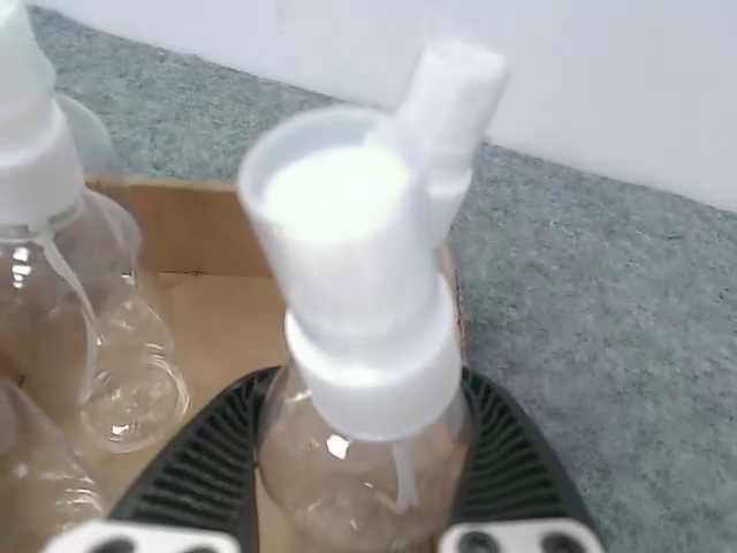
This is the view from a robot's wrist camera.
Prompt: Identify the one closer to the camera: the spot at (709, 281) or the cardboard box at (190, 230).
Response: the cardboard box at (190, 230)

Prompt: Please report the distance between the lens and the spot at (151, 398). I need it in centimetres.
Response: about 18.8 centimetres

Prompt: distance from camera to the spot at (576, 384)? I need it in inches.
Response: about 8.9 inches

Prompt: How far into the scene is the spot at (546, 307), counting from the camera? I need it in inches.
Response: about 9.8 inches

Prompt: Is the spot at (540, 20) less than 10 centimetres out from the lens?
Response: no

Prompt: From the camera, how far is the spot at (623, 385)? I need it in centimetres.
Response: about 22.9 centimetres

